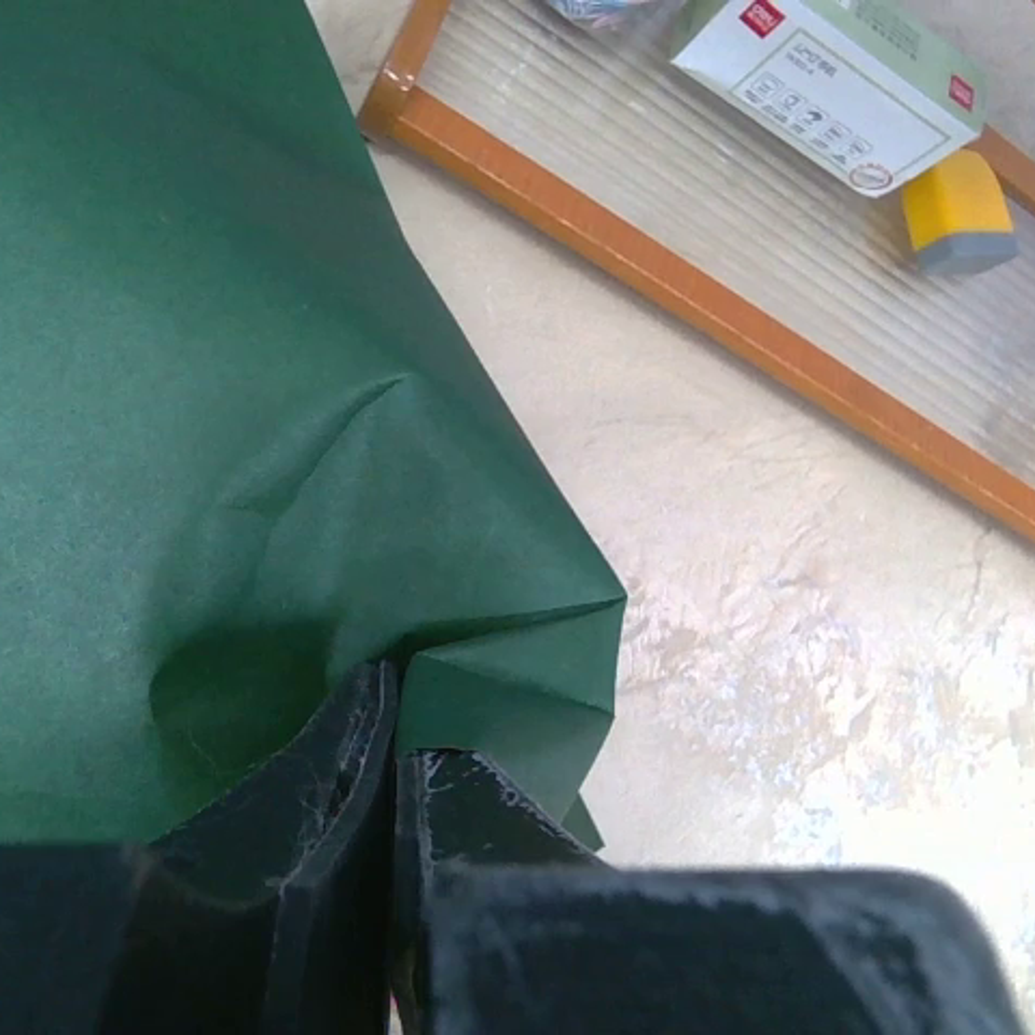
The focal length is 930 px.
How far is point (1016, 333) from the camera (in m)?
0.447
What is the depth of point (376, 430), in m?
0.178
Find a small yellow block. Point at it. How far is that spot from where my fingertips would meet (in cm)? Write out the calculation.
Where the fingertips would meet: at (400, 677), depth ≈ 14.8 cm
Small yellow block: at (962, 238), depth ≈ 40.0 cm
Ahead = object depth - fingertip depth = 40.0 - 14.8 = 25.2 cm
Right of the fingertips ≈ 23.2 cm
Down from the fingertips ≈ -14.9 cm
Straight-line distance = √(ahead² + right² + down²) = √(25.2² + 23.2² + (-14.9)²) = 37.4 cm
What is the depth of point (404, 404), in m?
0.177
